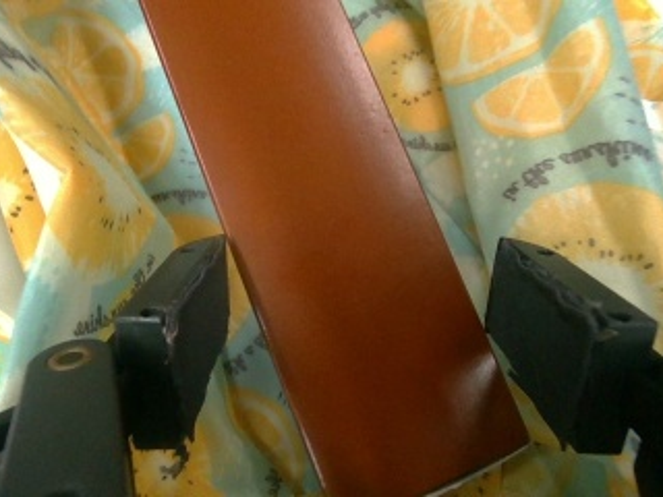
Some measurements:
estimated depth of the box at (x=332, y=230) (cm) ... 9.4
range to pixel (x=251, y=446) (cm) ... 13.1
real distance the box at (x=332, y=230) to pixel (x=297, y=351) (cm) ... 2.6
camera depth of pixel (x=222, y=373) (cm) ... 13.9
depth of pixel (x=231, y=127) (cm) ... 9.7
farther from lens, pixel (x=651, y=85) or pixel (x=297, y=351) ... pixel (x=651, y=85)
